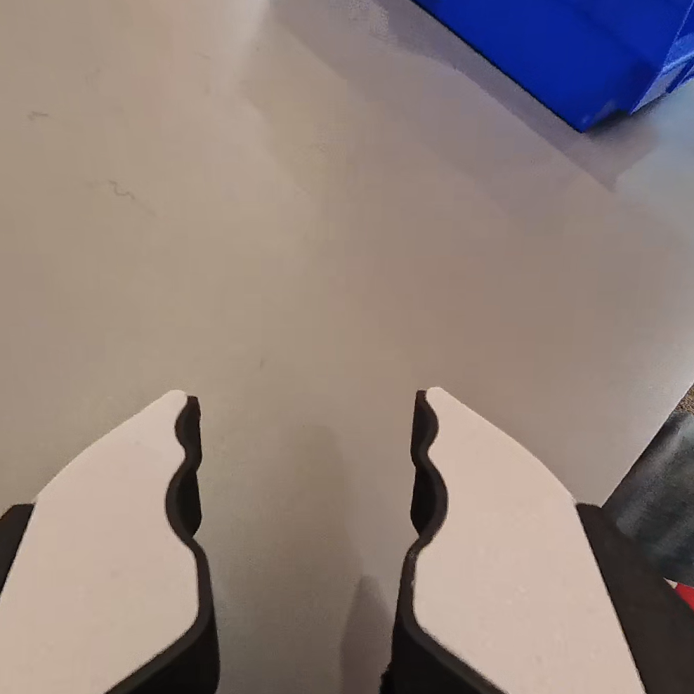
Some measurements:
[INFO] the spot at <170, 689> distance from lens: 6.1 cm
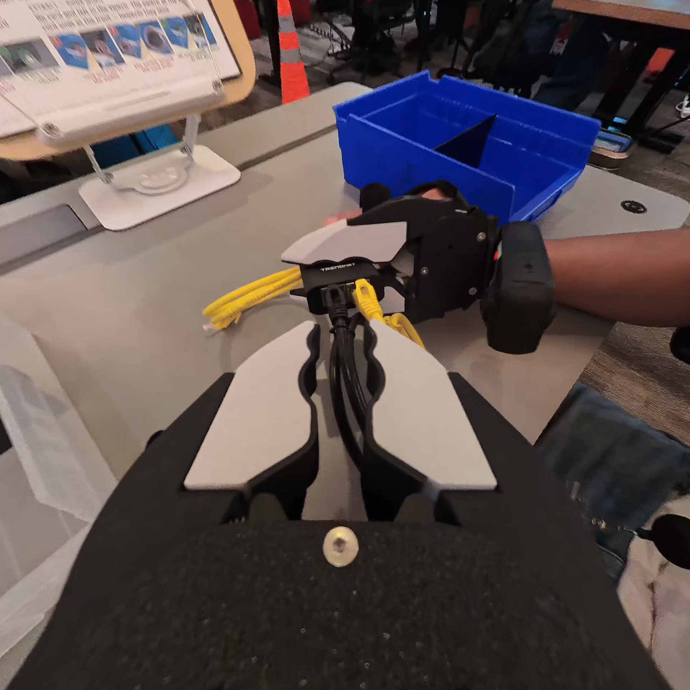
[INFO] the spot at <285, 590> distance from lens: 4.4 cm
